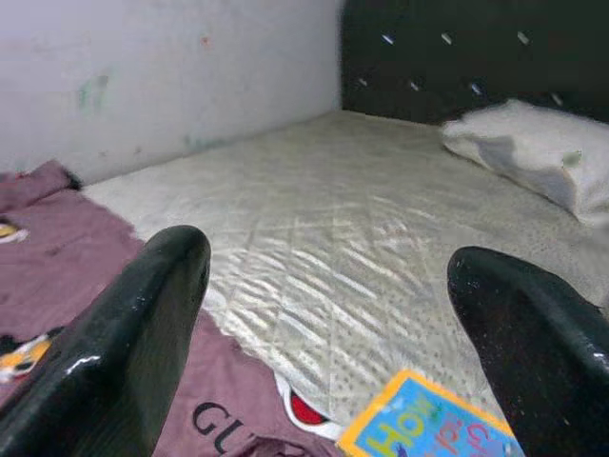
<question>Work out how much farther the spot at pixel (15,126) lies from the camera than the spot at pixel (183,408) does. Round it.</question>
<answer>54 cm</answer>
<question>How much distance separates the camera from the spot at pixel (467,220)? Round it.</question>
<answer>89 cm</answer>
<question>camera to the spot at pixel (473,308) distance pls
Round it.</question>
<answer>9 cm</answer>
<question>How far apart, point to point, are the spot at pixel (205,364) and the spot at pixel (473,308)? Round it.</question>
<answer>49 cm</answer>
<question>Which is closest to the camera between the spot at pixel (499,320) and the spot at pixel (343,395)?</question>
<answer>the spot at pixel (499,320)</answer>
